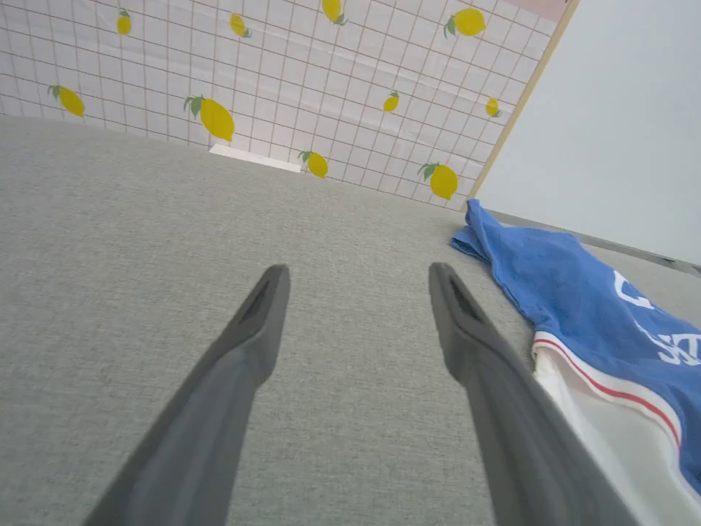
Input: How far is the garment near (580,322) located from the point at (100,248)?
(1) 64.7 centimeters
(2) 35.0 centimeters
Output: 2
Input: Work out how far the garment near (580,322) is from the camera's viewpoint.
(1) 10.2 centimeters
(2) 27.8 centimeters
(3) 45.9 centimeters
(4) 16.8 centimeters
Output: 2
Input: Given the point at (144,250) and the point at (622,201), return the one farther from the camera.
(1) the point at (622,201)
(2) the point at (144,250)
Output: 1
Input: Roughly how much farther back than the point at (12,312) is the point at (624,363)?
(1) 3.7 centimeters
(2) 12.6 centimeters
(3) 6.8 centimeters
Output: 3
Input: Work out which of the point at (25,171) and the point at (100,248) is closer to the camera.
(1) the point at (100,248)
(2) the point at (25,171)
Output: 1
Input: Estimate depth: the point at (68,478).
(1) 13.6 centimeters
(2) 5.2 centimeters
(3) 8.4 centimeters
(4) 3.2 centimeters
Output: 1
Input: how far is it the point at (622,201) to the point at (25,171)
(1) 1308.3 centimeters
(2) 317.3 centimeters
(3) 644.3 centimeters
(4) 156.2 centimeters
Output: 4
